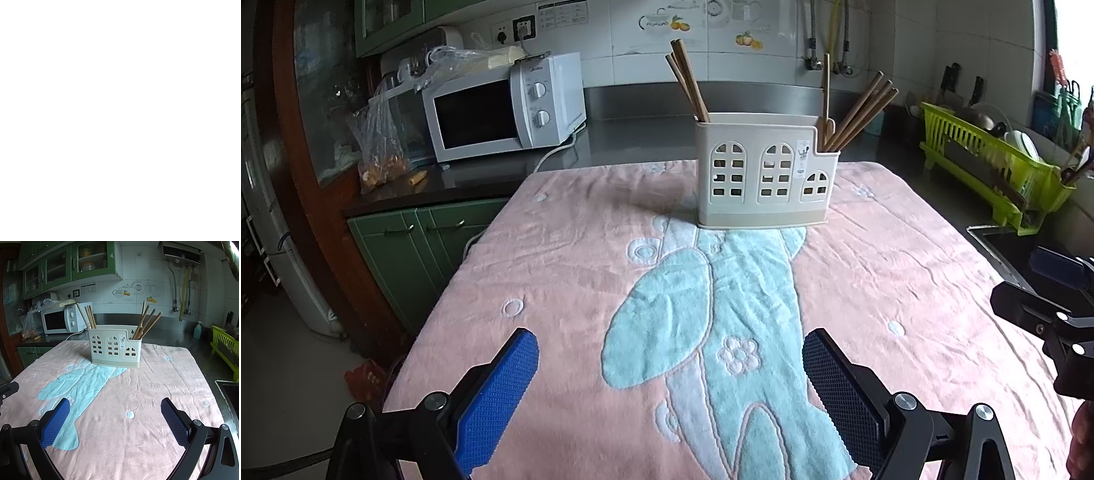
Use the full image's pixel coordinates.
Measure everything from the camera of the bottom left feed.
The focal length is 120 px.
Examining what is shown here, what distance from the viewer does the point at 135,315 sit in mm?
1072

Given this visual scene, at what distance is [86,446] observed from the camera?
0.591 feet

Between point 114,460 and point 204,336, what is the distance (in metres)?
1.102

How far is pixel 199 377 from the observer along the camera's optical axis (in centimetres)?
36.3

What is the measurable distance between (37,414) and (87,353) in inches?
14.23

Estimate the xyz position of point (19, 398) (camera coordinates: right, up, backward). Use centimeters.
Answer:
(-34.1, -12.3, -26.6)

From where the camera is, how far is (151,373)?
1.295 ft

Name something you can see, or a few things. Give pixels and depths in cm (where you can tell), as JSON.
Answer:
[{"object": "soap bottle", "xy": [197, 331], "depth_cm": 83.2}, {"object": "green dish rack", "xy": [237, 355]}]

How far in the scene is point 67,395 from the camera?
306 mm

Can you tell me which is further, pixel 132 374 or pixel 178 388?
pixel 132 374

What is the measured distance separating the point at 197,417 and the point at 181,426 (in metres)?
0.246

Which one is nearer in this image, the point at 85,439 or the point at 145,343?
the point at 85,439

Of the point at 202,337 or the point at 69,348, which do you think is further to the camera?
the point at 202,337

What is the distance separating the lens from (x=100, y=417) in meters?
0.246

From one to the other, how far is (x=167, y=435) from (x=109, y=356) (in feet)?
1.044

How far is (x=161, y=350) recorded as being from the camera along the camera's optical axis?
56.0 centimetres

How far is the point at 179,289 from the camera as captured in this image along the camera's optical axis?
84.6cm

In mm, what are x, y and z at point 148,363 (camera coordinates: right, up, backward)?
(117, -13, -449)
